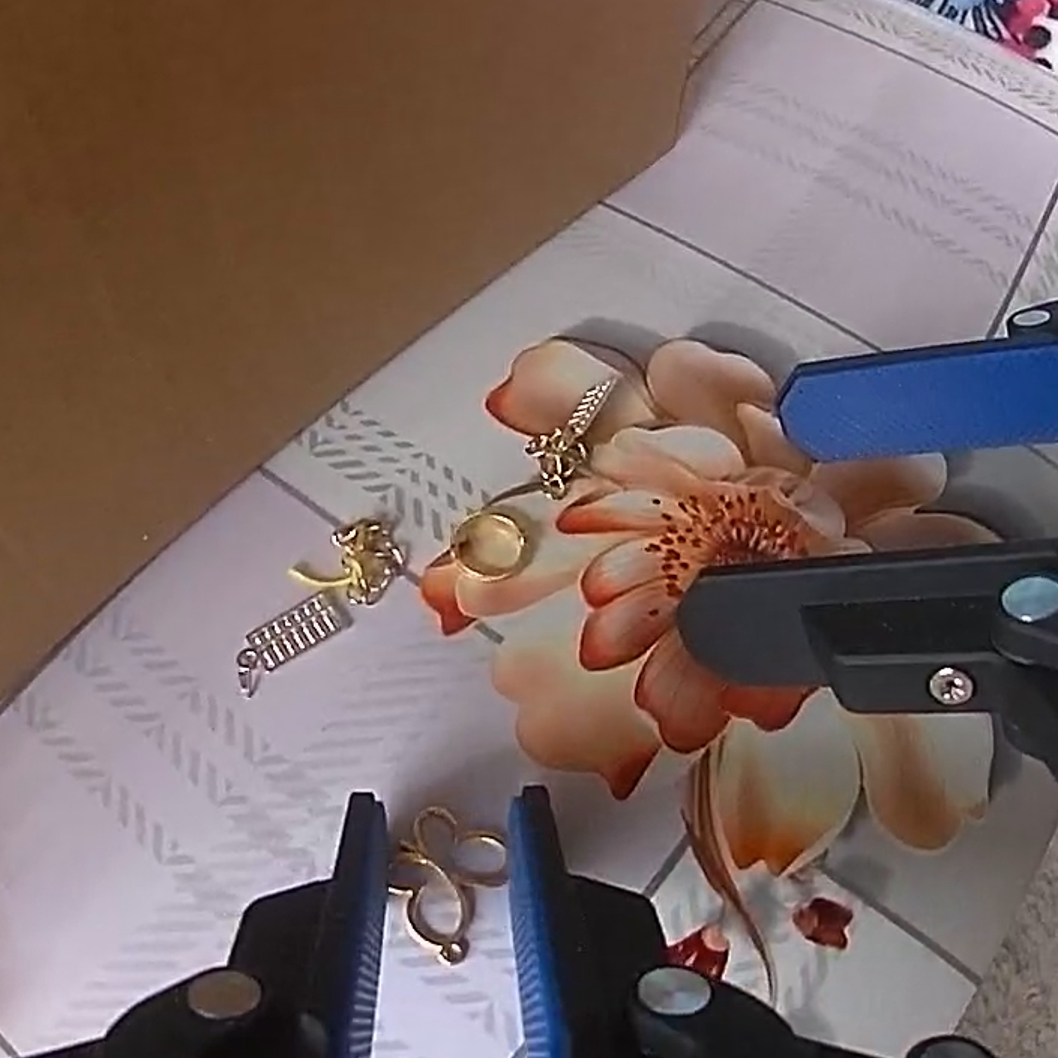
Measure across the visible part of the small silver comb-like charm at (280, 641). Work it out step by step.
Real size ≈ 1.9 cm
Edges: (239, 671), (337, 602)
Size in pixels = √((337 - 239)² + (671 - 602)²) = 120 px
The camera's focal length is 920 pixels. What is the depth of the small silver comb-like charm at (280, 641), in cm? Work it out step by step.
Depth = focal length × real size / size in pixels = 920 × 1.9 / 120 = 14.6 cm
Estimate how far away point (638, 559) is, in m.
0.148
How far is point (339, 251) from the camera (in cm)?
13.4
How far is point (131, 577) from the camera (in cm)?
14.7
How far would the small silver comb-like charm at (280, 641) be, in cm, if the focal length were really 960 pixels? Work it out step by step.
Depth = focal length × real size / size in pixels = 960 × 1.9 / 120 = 15.2 cm
